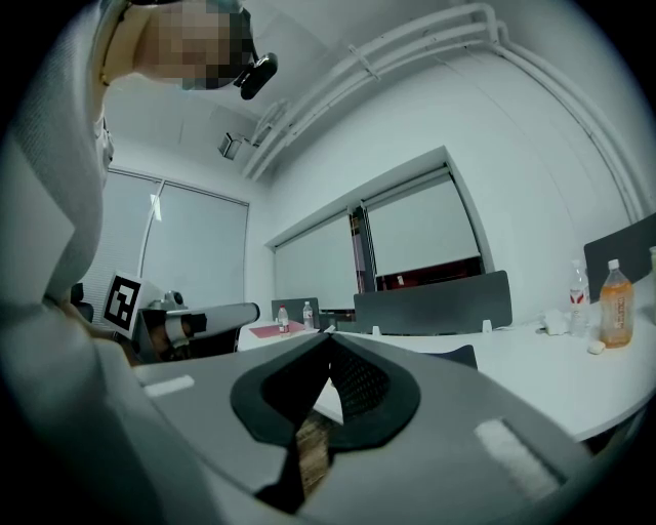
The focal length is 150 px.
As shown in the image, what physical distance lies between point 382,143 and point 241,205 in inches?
74.10

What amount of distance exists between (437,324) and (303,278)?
4.137 ft

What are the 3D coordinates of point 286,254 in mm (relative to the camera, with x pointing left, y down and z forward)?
(548, -56, 1867)

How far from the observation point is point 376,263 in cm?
112.1

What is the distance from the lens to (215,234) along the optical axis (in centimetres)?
159.5

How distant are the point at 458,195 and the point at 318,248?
121.9cm

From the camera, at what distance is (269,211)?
6.886ft

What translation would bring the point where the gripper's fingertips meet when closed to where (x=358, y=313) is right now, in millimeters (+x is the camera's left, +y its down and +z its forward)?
(-172, 271, 785)

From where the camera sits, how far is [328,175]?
1310 mm

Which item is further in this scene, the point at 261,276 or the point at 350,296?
the point at 261,276

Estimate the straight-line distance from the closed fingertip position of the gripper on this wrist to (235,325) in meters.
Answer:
0.100

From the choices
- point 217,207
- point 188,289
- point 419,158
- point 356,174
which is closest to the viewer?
point 419,158

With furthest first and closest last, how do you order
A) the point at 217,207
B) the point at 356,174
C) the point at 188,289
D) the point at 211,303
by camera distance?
1. the point at 217,207
2. the point at 211,303
3. the point at 188,289
4. the point at 356,174

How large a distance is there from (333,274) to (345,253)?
212mm

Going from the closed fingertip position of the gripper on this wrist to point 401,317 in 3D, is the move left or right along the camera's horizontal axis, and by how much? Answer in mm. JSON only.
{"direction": "right", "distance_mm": 364}

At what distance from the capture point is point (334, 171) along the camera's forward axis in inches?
49.71

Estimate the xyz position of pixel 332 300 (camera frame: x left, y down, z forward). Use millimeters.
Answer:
(-16, 359, 1302)

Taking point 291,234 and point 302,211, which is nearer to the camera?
point 302,211

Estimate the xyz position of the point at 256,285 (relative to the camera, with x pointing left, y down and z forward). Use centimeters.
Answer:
(93.2, 33.1, 182.1)

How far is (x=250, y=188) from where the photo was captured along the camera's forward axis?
2.021 meters

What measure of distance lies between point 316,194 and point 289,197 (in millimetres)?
509

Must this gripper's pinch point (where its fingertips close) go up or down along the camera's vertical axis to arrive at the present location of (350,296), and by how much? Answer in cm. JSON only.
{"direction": "down", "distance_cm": 24.2}

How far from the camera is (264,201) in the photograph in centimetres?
216.0

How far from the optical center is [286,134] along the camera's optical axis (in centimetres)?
145.4

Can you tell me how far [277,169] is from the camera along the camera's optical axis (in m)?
2.152

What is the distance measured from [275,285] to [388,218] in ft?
5.326
